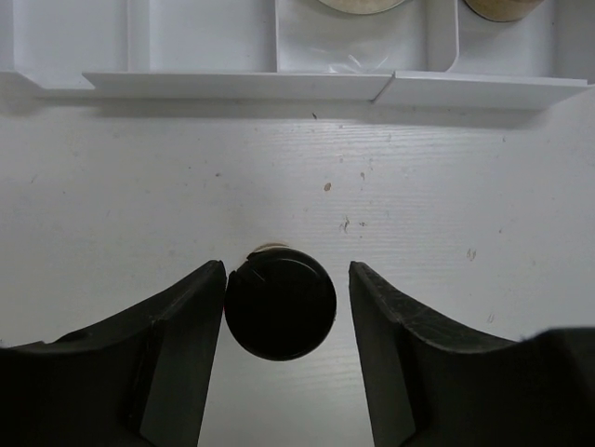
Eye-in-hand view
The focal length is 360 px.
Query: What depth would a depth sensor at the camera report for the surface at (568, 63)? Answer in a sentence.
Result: From where the picture was taken, the surface at (568, 63) is about 9.5 inches away.
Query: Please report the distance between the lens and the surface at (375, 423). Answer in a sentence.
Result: Along the camera's viewing axis, the surface at (375, 423) is 4.0 inches out.
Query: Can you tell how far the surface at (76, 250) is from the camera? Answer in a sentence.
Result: From the viewpoint of this photo, the surface at (76, 250) is 8.7 inches away.
